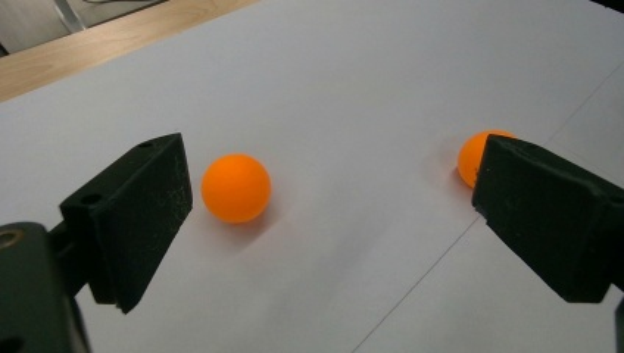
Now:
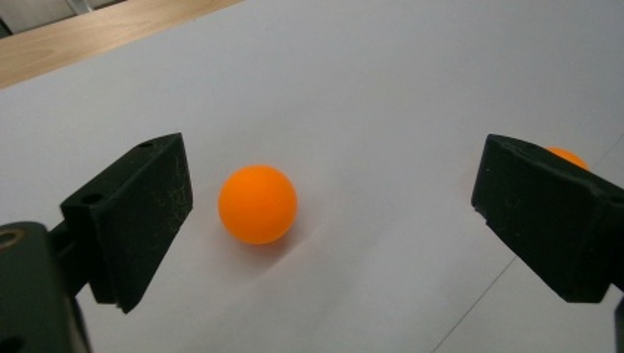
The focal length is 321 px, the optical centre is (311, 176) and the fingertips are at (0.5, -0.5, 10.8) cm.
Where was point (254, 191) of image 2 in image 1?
[231, 175]
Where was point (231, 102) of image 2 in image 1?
[218, 103]
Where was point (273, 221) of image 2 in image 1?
[249, 202]
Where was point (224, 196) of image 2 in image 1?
[206, 180]
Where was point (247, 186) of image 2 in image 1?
[226, 170]
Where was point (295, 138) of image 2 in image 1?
[274, 134]
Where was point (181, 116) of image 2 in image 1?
[173, 118]
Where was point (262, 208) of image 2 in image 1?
[238, 189]
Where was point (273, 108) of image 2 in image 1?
[255, 107]
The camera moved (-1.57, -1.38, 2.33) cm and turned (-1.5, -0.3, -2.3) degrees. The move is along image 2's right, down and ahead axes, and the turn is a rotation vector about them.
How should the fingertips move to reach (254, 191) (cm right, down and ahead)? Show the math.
Same point in image 1: (231, 175)
Lens distortion: small
With the camera's turn undone = (231, 175) rotated by (1.5, 0.3, 2.3) degrees = (233, 163)
Parallax in y = 163 - 191 = -28 px
Pixels from centre = 163 - 176 = -13 px
Depth = (focal length * move down - pixels from centre * move ahead) / parallax = (321 * (-1.38) - (-13) * 2.33) / (-28) = (-442.98 - (-30.29)) / (-28) = -412.69 / (-28) = 14.7 cm
Right of the camera = (x - centre x) * depth / focal length = (254 - 311) * 14.7 / 321 = -2.6 cm
Down from the camera = (y - centre y) * depth / focal length = (191 - 176) * 14.7 / 321 = 0.7 cm
Offset = (right, down, depth) - fingertips = (-2.6, 0.7, 14.7) - (0.5, -0.5, 10.8) = (-3.1, 1.2, 3.9) cm
Between the fingers? no
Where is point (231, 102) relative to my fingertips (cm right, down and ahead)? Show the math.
Same point in image 1: (218, 103)
Lens distortion: small
With the camera's turn undone = (218, 103) rotated by (1.5, 0.3, 2.3) degrees = (222, 91)
Parallax in y = 91 - 102 = -11 px
Pixels from centre = 91 - 176 = -85 px
Depth = (focal length * move down - pixels from centre * move ahead) / parallax = (321 * (-1.38) - (-85) * 2.33) / (-11) = (-442.98 - (-198.05)) / (-11) = -244.93 / (-11) = 22.3 cm
Right of the camera = (x - centre x) * depth / focal length = (231 - 311) * 22.3 / 321 = -5.6 cm
Down from the camera = (y - centre y) * depth / focal length = (102 - 176) * 22.3 / 321 = -5.1 cm
Offset = (right, down, depth) - fingertips = (-5.6, -5.1, 22.3) - (0.5, -0.5, 10.8) = (-6.1, -4.6, 11.5) cm
Between the fingers? no
